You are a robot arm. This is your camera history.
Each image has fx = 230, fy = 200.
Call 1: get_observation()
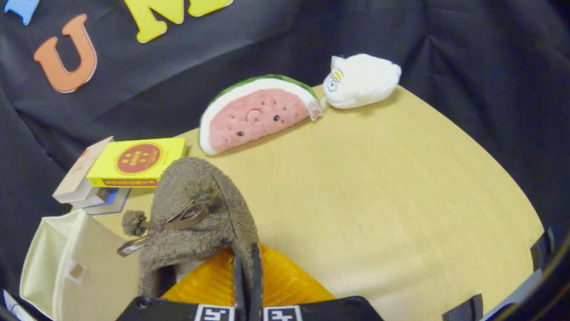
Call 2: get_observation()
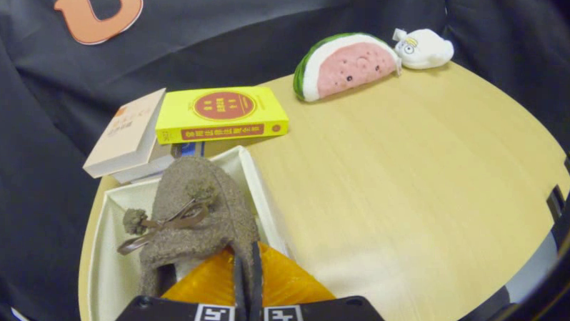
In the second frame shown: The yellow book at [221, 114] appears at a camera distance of 438 mm.
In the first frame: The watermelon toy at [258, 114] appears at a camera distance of 510 mm.
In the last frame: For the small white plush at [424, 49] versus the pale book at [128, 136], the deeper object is the small white plush.
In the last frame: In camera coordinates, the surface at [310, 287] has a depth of 93 mm.
